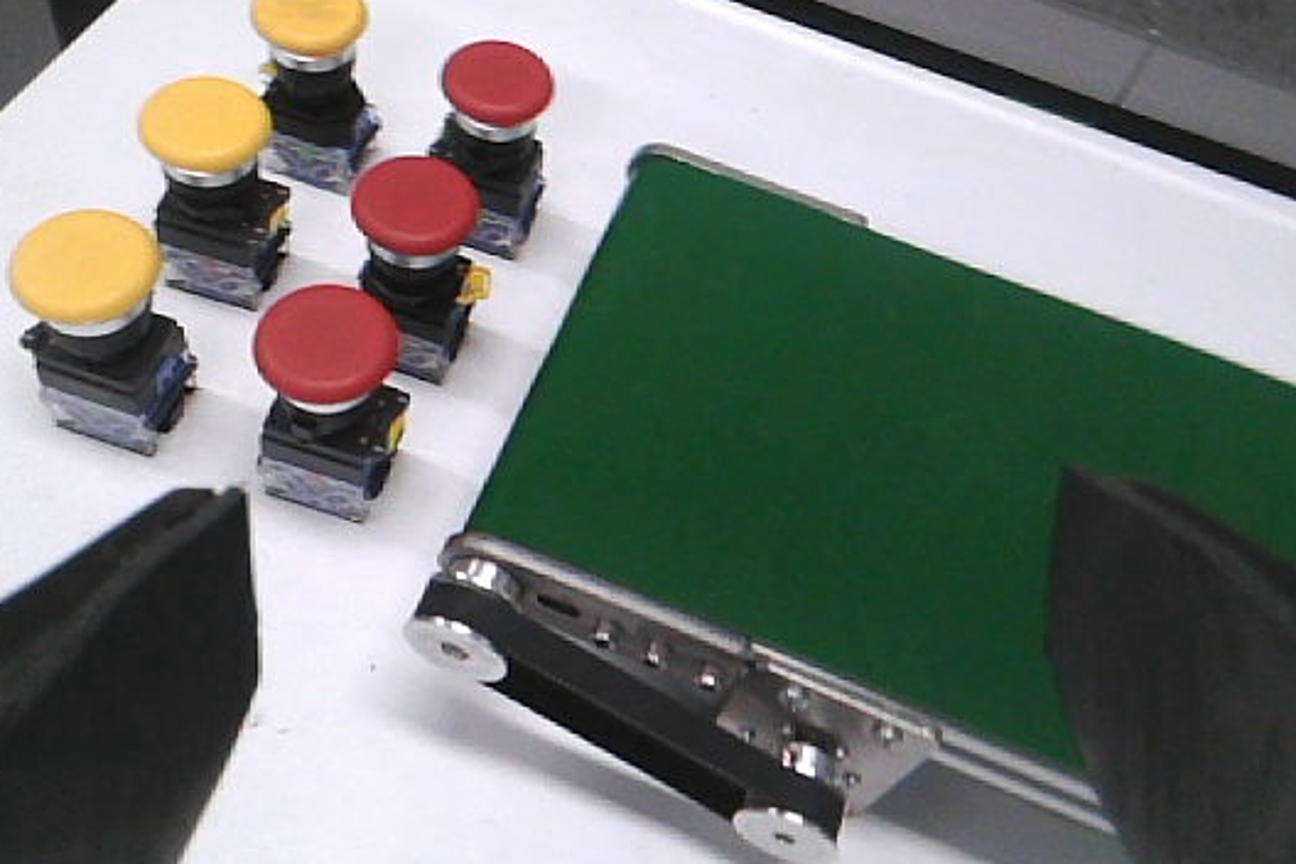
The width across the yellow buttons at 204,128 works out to 3.7 centimeters.
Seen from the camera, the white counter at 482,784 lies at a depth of 33.5 centimeters.
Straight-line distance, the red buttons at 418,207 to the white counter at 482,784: 16.5 centimeters.
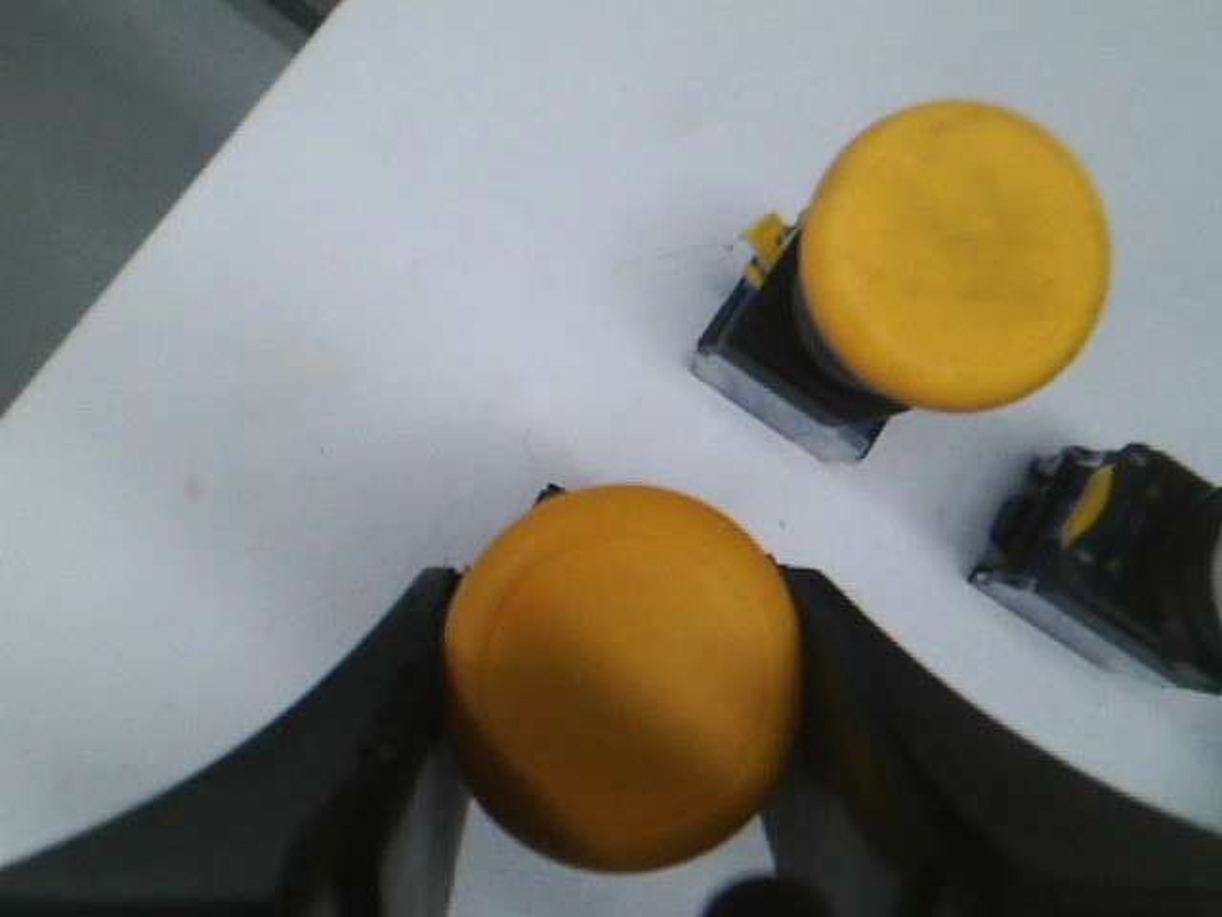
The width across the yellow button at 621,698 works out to 3.8 centimeters.
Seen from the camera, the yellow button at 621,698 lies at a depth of 9.9 centimeters.
